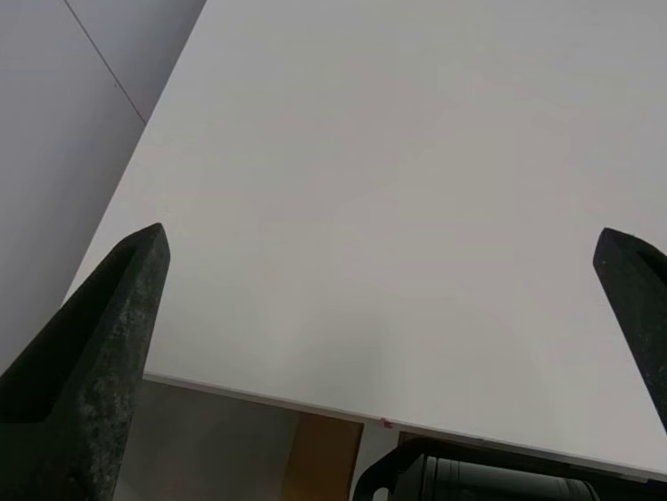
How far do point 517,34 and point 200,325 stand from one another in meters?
0.283

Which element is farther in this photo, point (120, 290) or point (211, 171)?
point (211, 171)

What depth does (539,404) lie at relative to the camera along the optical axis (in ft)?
0.875

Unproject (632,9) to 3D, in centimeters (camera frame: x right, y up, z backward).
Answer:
(20.2, 16.3, -38.6)

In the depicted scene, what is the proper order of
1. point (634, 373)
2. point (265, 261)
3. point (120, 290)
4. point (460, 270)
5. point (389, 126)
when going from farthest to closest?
point (389, 126)
point (265, 261)
point (460, 270)
point (634, 373)
point (120, 290)

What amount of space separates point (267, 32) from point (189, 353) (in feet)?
0.826

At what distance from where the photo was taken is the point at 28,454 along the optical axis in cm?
6.8

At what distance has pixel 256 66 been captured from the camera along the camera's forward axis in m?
0.416

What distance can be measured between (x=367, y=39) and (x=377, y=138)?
93 mm

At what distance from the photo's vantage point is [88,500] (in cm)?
7.9

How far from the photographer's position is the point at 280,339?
304mm

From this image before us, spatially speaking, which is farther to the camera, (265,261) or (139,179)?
(139,179)

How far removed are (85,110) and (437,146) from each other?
235mm

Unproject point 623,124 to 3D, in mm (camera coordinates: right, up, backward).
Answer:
(173, 75, -340)

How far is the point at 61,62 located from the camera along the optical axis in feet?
1.192

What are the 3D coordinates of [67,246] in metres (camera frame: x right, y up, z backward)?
(-0.177, 0.003, -0.385)

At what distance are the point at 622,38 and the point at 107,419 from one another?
399mm

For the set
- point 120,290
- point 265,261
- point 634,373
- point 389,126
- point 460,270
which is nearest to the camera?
point 120,290

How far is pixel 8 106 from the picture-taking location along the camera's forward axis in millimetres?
330

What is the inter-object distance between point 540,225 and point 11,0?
31.9 cm

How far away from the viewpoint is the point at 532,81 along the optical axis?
368 millimetres

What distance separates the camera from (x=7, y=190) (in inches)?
13.26
